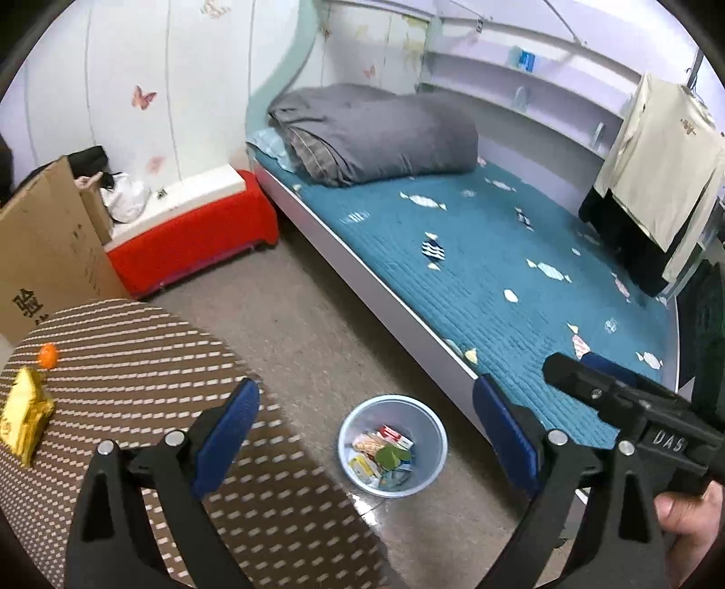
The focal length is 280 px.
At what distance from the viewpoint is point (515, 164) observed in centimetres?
126.0

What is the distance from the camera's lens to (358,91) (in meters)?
1.089

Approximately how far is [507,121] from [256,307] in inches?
62.72

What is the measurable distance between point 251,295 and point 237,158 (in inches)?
28.59

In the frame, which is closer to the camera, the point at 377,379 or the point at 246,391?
the point at 246,391

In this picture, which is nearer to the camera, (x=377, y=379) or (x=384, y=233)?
(x=384, y=233)

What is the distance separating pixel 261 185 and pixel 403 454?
1296 millimetres

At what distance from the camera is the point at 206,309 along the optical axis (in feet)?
3.433

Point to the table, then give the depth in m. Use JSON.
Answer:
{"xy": [149, 362], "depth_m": 0.174}

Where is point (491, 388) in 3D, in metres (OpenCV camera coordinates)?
(0.050, 0.033, 0.097)

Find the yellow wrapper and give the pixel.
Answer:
(22, 419)

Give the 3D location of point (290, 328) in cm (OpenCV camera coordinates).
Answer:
(-28.1, 9.8, 103.5)

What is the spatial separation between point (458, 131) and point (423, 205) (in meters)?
0.479

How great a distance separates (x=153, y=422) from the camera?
145 millimetres

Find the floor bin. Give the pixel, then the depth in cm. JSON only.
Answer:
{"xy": [392, 446], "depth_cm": 72.0}

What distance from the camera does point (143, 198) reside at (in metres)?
0.862

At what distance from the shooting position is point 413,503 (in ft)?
2.154

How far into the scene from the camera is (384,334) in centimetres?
104.7

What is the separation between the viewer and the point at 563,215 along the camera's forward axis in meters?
1.063

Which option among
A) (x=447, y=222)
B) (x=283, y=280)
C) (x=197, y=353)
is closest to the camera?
(x=197, y=353)
